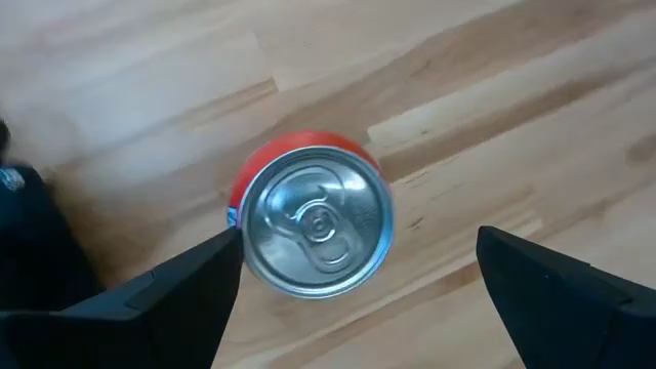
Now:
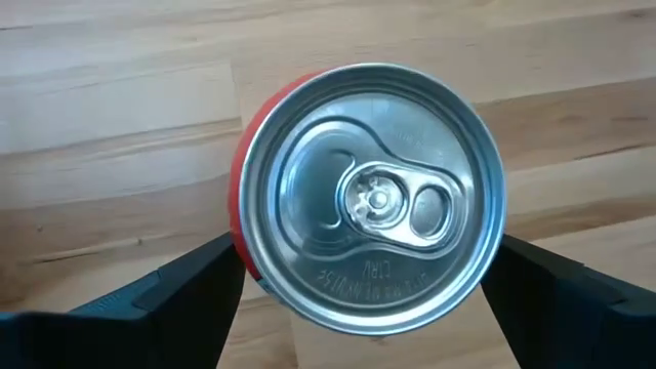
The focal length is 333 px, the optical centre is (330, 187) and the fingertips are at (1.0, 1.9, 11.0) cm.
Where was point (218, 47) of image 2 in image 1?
[241, 21]
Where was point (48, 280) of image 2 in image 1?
[161, 237]
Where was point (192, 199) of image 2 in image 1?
[249, 152]
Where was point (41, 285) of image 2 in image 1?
[156, 243]
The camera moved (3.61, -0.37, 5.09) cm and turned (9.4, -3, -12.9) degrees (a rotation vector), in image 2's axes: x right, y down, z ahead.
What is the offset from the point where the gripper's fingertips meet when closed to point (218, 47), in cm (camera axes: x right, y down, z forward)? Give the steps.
Same point in image 1: (241, 21)
Lens distortion: small
Without the rotation = (241, 21) rotated by (-9.4, 3, 12.9) degrees = (295, 73)
Shift in x = 295 - 218 = 77 px
Pixels from centre = 295 - 330 = -35 px
Depth = (focal length · move right - pixels from centre · move ahead) / shift = (333 · 3.61 - (-35) · 5.09) / 77 = (1202.13 - (-178.15)) / 77 = 1380.28 / 77 = 17.9 cm
Right of the camera = (x - centre x) · depth / focal length = (218 - 330) · 17.9 / 333 = -6.0 cm
Down from the camera = (y - centre y) · depth / focal length = (47 - 187) · 17.9 / 333 = -7.5 cm
Offset = (right, down, depth) - fingertips = (-6.0, -7.5, 17.9) - (1.0, 1.9, 11.0) = (-7.0, -9.4, 6.9) cm
Between the fingers? no
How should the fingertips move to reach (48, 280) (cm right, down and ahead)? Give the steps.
Same point in image 1: (161, 237)
Lens distortion: small
Without the rotation = (161, 237) rotated by (-9.4, 3, 12.9) degrees = (165, 254)
Shift in x = 165 - 48 = 117 px
Pixels from centre = 165 - 330 = -165 px
Depth = (focal length · move right - pixels from centre · move ahead) / shift = (333 · 3.61 - (-165) · 5.09) / 117 = (1202.13 - (-839.85)) / 117 = 2041.98 / 117 = 17.5 cm
Right of the camera ≈ -15.1 cm
Down from the camera ≈ 4.9 cm
Offset = (right, down, depth) - fingertips = (-15.1, 4.9, 17.5) - (1.0, 1.9, 11.0) = (-16.1, 3.0, 6.5) cm
Between the fingers? no
